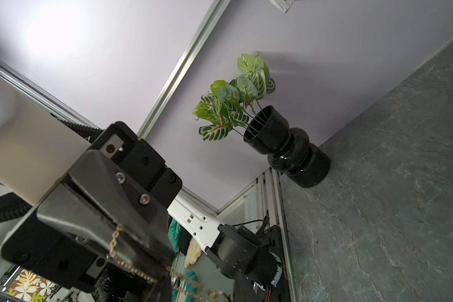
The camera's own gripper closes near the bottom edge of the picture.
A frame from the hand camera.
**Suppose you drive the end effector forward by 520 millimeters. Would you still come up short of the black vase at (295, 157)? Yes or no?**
no

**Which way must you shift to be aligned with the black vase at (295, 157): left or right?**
right

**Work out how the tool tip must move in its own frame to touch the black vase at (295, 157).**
198 millimeters to the right, 100 millimeters down and 353 millimeters forward

